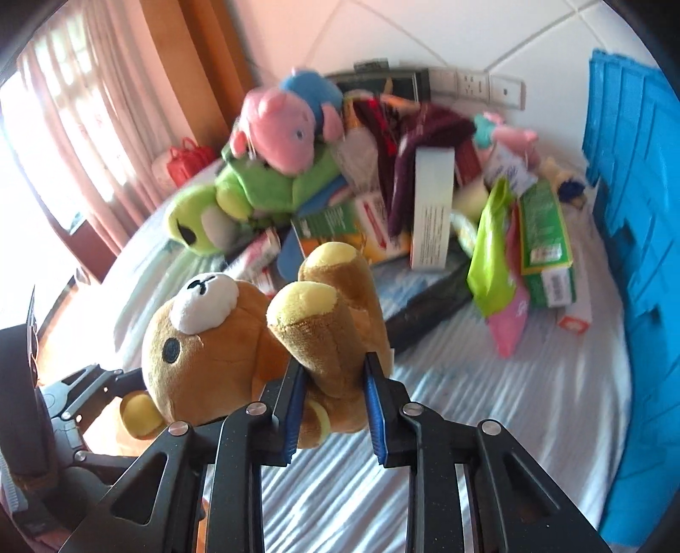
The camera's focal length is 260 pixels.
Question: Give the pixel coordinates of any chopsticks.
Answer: Can't see any chopsticks

Question: I'm wondering how far pixel (539, 329) is from the green carton located at (546, 243). Give it in centimetres. Digits only.
Answer: 8.9

Question: If I'm looking through this camera, how far away is the red bag located at (187, 164)? Give it in centimetres. Digits only.
Answer: 76.6

